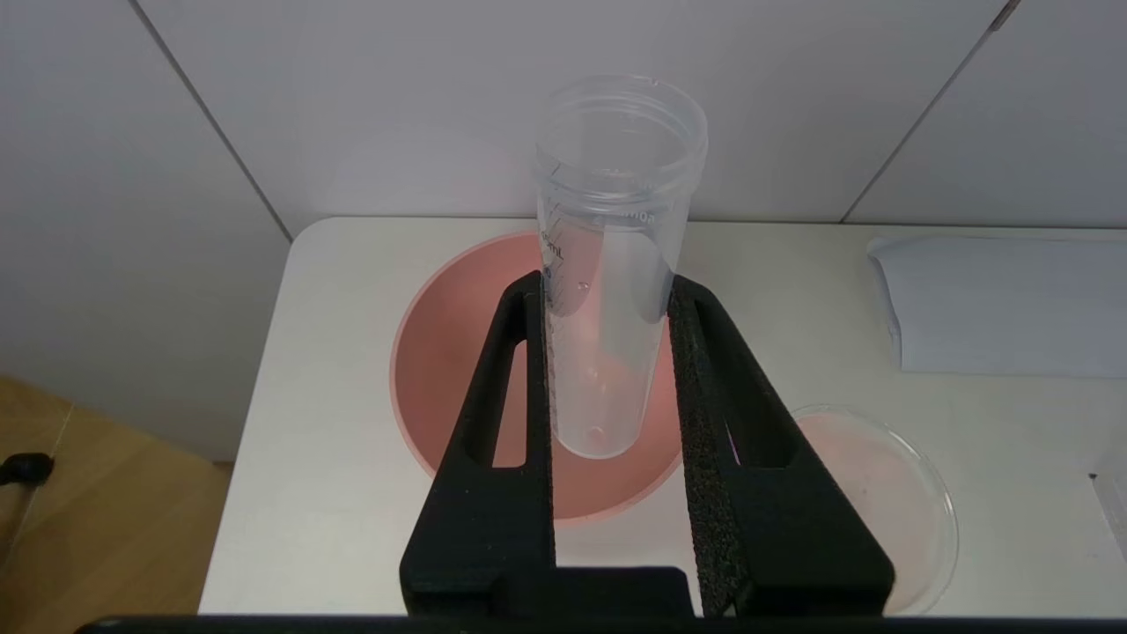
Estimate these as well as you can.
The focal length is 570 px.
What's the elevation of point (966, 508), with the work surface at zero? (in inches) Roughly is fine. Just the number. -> 0
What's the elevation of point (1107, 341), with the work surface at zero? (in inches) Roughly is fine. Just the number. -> 0
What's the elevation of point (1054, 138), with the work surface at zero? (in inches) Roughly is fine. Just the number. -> 3
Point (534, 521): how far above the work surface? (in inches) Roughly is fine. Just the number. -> 10
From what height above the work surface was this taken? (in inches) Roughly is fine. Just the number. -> 13
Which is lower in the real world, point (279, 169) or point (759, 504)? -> point (279, 169)
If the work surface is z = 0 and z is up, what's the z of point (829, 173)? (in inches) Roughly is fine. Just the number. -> 2
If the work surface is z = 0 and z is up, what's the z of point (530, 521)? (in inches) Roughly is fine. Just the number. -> 10
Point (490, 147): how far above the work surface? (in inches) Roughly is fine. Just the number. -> 3
